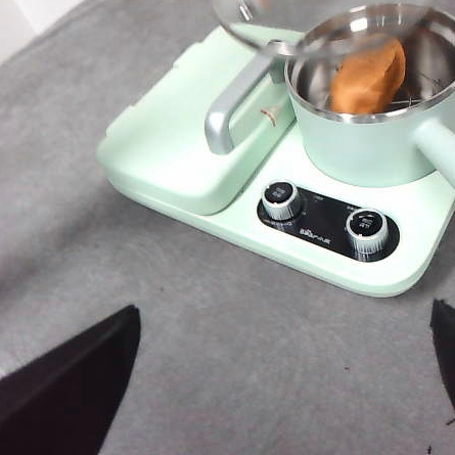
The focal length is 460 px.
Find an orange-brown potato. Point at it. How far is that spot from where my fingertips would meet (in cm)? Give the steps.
Where the fingertips would meet: at (288, 318), depth ~ 12.3 cm
Orange-brown potato: at (366, 82), depth ~ 39.6 cm
Ahead = object depth - fingertip depth = 39.6 - 12.3 = 27.3 cm
Right of the fingertips ~ 6.9 cm
Down from the fingertips ~ -13.8 cm
Straight-line distance = sqrt(ahead**2 + right**2 + down**2) = sqrt(27.3**2 + 6.9**2 + (-13.8)**2) = 31.4 cm
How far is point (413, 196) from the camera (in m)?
0.404
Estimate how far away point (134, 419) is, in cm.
39.2
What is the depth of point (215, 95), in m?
0.498
